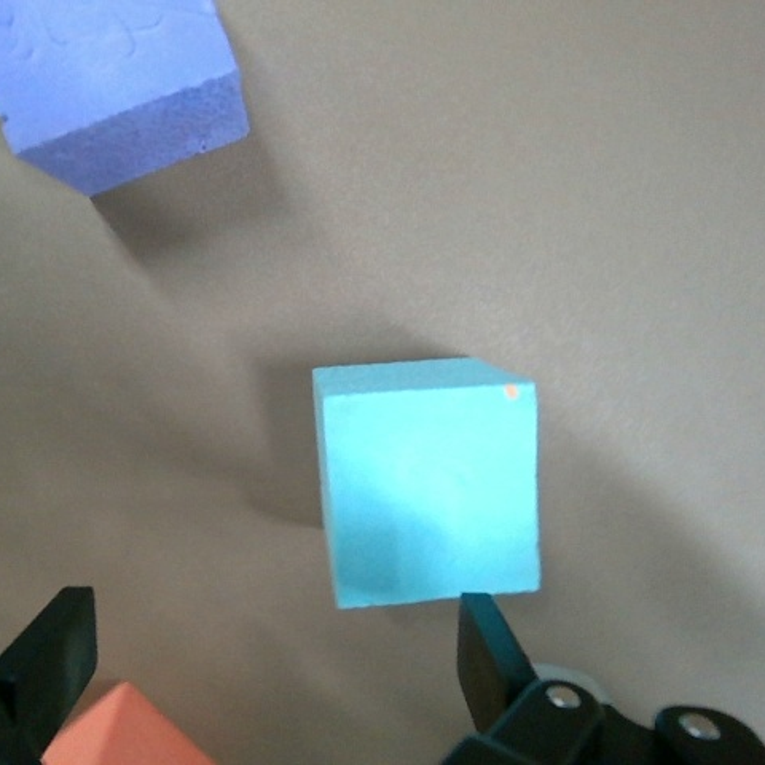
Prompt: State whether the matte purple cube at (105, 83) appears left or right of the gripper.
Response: Left

